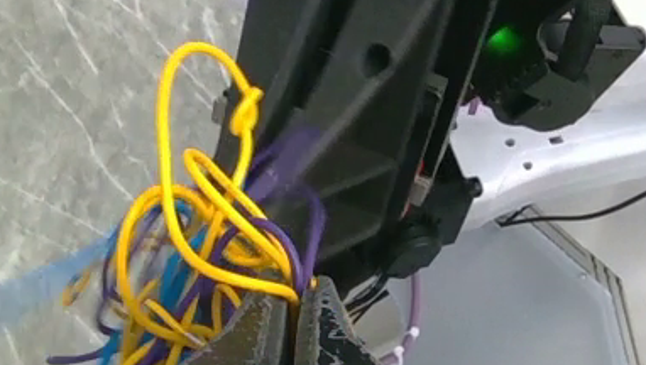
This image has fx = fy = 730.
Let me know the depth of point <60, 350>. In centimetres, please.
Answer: 37.7 cm
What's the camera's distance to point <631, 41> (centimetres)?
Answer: 32.6 cm
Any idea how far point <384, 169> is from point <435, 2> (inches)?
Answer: 2.2 in
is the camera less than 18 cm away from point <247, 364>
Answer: Yes
